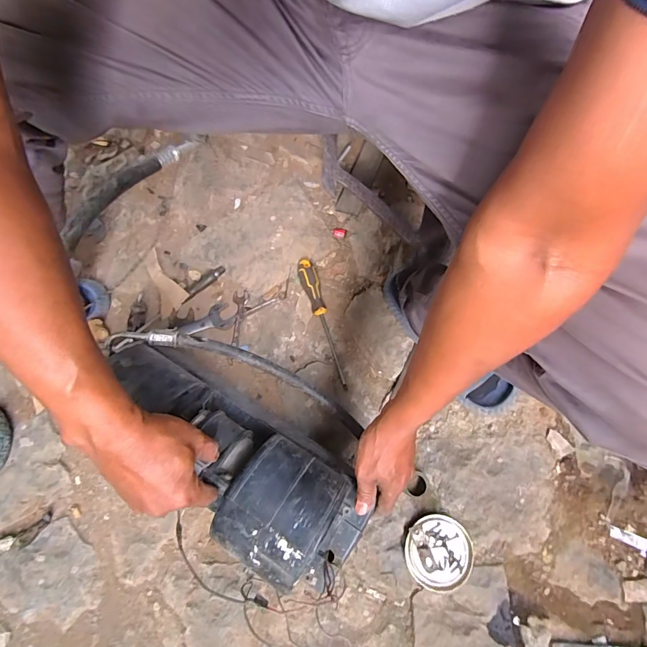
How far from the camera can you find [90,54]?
13.83 inches

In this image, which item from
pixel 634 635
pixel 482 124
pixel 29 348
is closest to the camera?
pixel 29 348

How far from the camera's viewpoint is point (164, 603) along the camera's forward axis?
0.626m

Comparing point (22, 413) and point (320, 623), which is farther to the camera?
point (22, 413)

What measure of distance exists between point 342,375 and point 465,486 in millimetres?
266

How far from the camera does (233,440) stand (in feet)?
1.466

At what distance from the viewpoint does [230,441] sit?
0.443 meters

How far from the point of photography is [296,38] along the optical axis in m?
0.361

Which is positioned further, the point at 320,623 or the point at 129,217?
the point at 129,217

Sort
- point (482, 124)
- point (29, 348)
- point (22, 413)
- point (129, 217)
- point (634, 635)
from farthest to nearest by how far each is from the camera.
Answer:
point (129, 217) → point (22, 413) → point (634, 635) → point (482, 124) → point (29, 348)

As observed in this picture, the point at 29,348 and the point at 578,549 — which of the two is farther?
the point at 578,549

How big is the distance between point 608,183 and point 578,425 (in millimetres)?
195

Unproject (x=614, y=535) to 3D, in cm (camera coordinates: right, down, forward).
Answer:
(46.2, 33.6, 62.0)

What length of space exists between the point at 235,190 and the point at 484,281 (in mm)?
649

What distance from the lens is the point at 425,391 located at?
1.208ft

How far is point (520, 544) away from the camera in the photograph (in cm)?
61.7

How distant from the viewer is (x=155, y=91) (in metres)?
0.382

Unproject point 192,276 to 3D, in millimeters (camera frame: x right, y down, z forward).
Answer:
(-258, -92, 770)

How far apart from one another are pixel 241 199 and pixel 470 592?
0.800 meters

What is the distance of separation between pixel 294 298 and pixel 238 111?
38.0 centimetres

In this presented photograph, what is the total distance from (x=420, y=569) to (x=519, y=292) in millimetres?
519

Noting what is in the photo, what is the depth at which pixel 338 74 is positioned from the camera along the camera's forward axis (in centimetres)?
36.0

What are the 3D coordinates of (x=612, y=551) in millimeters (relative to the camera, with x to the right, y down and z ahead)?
(453, 358, 612)
